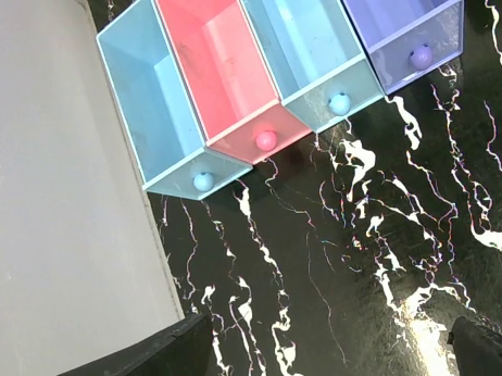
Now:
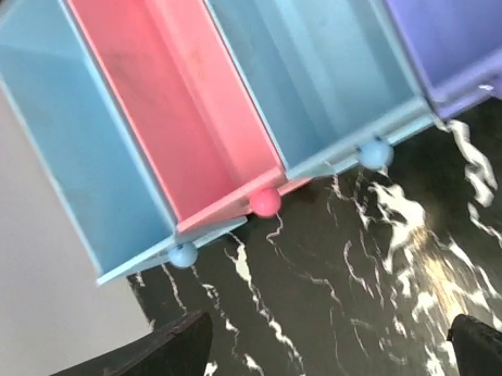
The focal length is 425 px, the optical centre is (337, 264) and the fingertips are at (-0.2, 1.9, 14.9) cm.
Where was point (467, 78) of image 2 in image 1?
[391, 39]
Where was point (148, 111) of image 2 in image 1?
[197, 79]
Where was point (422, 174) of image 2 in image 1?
[375, 133]
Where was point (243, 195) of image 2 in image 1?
[252, 119]
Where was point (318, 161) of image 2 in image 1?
[301, 93]
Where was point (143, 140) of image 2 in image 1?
[192, 91]
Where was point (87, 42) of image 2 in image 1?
[167, 34]
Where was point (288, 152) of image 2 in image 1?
[283, 94]
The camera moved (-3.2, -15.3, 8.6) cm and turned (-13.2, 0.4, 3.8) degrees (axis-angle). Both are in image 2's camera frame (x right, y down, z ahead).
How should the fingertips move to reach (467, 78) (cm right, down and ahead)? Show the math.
Match in image 1: (391, 39)
Lens distortion: small
Without the rotation = (391, 39) rotated by (13.2, -0.4, -3.8) degrees = (376, -110)
Shift in y = -110 − 78 = -188 px
Pixels from centre = -110 − 264 = -374 px
Depth = (focal length × move down − pixels from centre × move ahead) / shift = (425 × (-15.3) − (-374) × 8.6) / (-188) = (-6502.5 − (-3216.4)) / (-188) = -3286.1 / (-188) = 17.5 cm
Right of the camera = (x − centre x) × depth / focal length = (467 − 337) × 17.5 / 425 = 5.4 cm
Down from the camera = (y − centre y) × depth / focal length = (78 − 264) × 17.5 / 425 = -7.7 cm
Offset = (right, down, depth) − fingertips = (5.4, -7.7, 17.5) − (-0.2, 1.9, 14.9) = (5.6, -9.6, 2.6) cm
Between the fingers? no
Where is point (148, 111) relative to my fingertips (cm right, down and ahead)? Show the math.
Match in image 1: (197, 79)
Lens distortion: small
Without the rotation = (197, 79) rotated by (13.2, -0.4, -3.8) degrees = (156, -42)
Shift in y = -42 − 111 = -153 px
Pixels from centre = -42 − 264 = -306 px
Depth = (focal length × move down − pixels from centre × move ahead) / shift = (425 × (-15.3) − (-306) × 8.6) / (-153) = (-6502.5 − (-2631.6)) / (-153) = -3870.9 / (-153) = 25.3 cm
Right of the camera ≈ -11.4 cm
Down from the camera ≈ -9.2 cm
Offset = (right, down, depth) − fingertips = (-11.4, -9.2, 25.3) − (-0.2, 1.9, 14.9) = (-11.2, -11.1, 10.4) cm
Between the fingers? no
